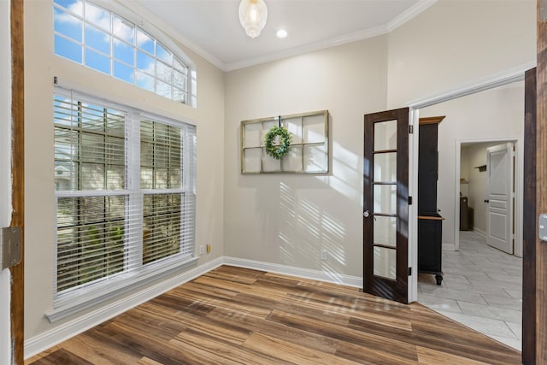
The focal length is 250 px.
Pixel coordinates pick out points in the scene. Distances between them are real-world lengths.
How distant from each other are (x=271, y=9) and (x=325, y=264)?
10.0 feet

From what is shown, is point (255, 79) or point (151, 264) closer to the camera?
point (151, 264)

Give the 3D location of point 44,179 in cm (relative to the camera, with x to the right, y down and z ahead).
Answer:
(-179, -3, 195)

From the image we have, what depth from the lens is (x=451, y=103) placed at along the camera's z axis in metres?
4.98

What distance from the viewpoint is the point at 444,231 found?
4.97 m

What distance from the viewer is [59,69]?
202cm

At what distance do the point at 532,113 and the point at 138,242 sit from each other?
11.9ft

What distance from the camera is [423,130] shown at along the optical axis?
3.37m

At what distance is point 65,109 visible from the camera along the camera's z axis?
210cm

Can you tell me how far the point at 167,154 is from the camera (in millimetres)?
3084

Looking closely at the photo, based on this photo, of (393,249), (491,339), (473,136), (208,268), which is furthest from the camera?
(473,136)

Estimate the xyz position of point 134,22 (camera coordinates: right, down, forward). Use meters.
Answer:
(-1.50, -1.72, 2.68)

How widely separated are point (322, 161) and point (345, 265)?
137 centimetres

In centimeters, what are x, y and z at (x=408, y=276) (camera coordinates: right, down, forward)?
(145, 101, 267)

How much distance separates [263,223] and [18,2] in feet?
10.5

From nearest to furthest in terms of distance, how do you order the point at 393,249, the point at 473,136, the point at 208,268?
the point at 393,249 < the point at 208,268 < the point at 473,136

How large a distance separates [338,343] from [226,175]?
2.70 m

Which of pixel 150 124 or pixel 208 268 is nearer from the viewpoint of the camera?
pixel 150 124

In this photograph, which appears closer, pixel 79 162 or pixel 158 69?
pixel 79 162

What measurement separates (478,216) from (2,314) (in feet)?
28.3

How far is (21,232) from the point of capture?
2.54 feet

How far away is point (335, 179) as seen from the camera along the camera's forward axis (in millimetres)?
3230

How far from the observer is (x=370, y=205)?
2895mm
